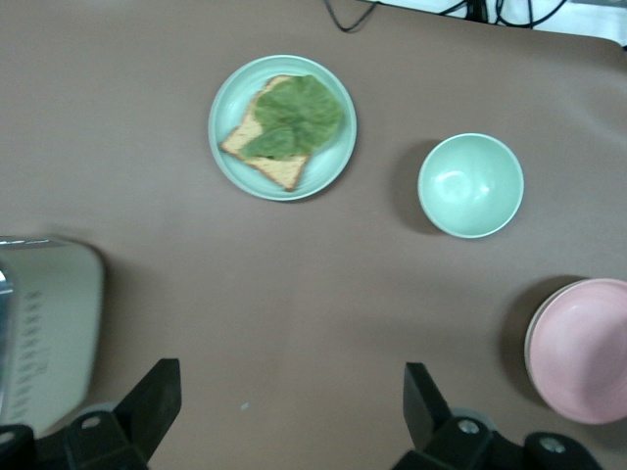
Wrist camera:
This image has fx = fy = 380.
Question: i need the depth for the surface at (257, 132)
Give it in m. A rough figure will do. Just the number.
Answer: 0.52

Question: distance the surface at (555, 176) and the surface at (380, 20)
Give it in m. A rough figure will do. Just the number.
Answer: 0.33

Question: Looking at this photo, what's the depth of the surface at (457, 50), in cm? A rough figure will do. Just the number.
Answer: 53

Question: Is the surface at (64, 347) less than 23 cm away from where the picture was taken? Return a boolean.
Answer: False

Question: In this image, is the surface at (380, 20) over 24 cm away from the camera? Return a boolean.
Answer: True

